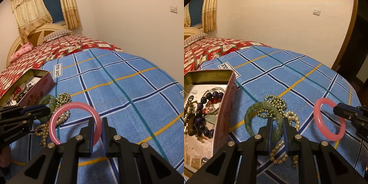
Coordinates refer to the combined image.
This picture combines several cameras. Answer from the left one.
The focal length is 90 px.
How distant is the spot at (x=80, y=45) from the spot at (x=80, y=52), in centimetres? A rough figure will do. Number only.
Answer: 19
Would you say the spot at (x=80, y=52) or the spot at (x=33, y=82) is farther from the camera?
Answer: spot at (x=80, y=52)
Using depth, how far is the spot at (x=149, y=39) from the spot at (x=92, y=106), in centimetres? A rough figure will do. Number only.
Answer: 126
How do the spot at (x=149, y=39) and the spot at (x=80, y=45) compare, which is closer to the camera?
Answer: spot at (x=80, y=45)
